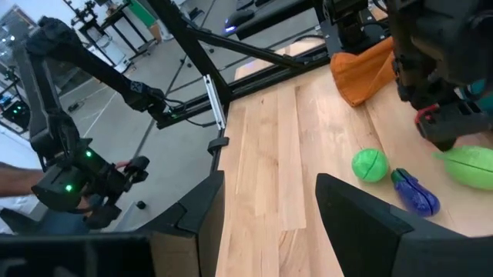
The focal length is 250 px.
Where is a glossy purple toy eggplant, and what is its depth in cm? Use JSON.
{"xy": [421, 203], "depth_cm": 30.3}
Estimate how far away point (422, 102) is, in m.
0.31
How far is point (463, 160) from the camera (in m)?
0.30
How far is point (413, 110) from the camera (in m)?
0.43
